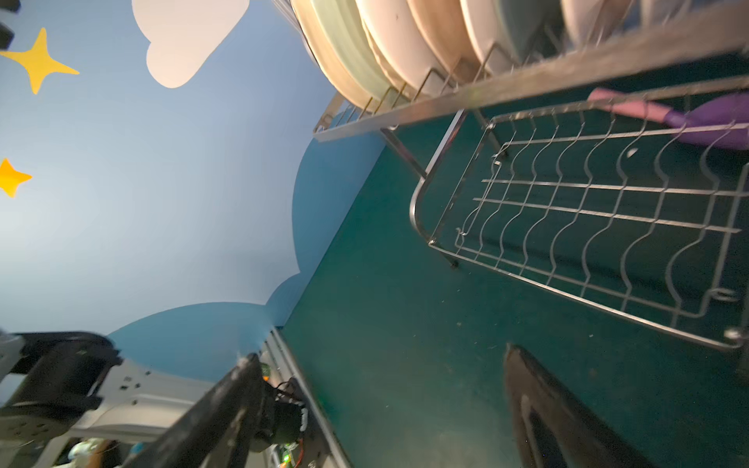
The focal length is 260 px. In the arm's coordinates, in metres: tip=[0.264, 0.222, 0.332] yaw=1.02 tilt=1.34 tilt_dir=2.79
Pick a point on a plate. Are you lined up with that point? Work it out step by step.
Plate: at (438, 15)
Where the gripper would land if lowered vertically: (572, 451)
Gap right in the picture ≈ 0.074 m, after correcting for the viewing angle (in raw pixels, the point is left of the landing spot)
Gap up in the picture ≈ 0.136 m
Picture right, in the arm's axes = (cos(yaw), sin(yaw)) = (cos(1.02), sin(1.02)) = (0.523, 0.852)
Picture up, in the arm's axes = (-sin(yaw), cos(yaw)) = (-0.852, 0.523)
Move = gap right · picture right + gap up · picture up = 0.074 · (0.523, 0.852) + 0.136 · (-0.852, 0.523) = (-0.077, 0.134) m
New position = tip + move = (0.264, 0.222) + (-0.077, 0.134) = (0.187, 0.356) m
Length of the move = √((-0.077)² + 0.134²) = 0.155 m
Lined up (within 0.02 m)? 0.155 ≥ 0.02, so no
